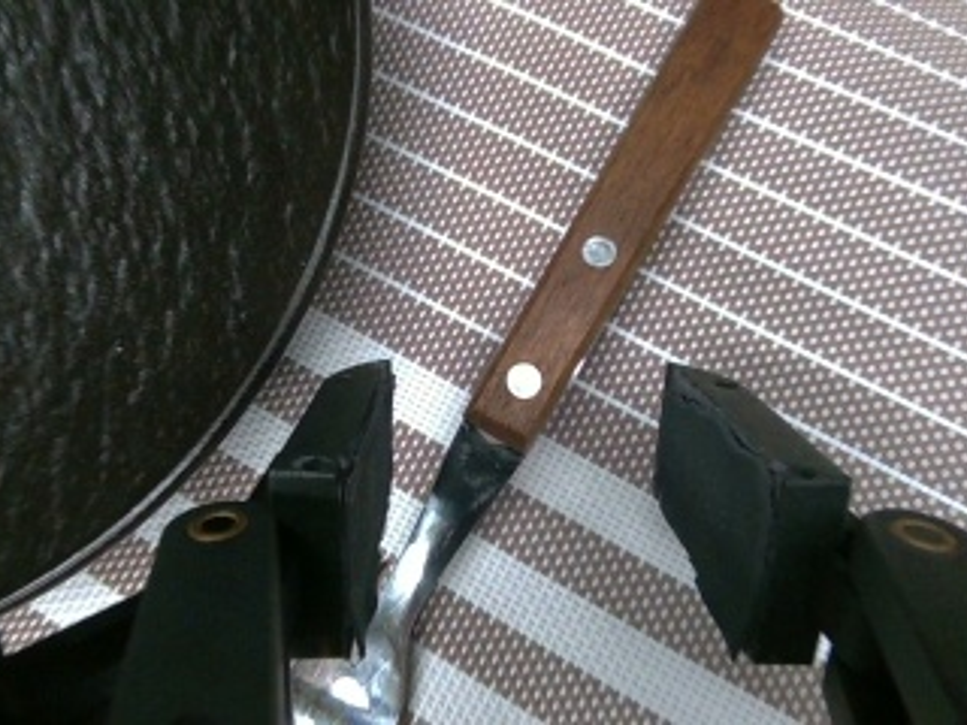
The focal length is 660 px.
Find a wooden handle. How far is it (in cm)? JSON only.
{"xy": [717, 52], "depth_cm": 12.5}
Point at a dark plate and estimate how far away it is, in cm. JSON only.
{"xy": [92, 152], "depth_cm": 13.3}
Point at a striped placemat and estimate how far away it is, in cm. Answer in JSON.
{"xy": [874, 273], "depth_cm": 12.6}
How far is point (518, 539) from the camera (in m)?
0.125
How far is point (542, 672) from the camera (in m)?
0.121
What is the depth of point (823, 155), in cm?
13.0
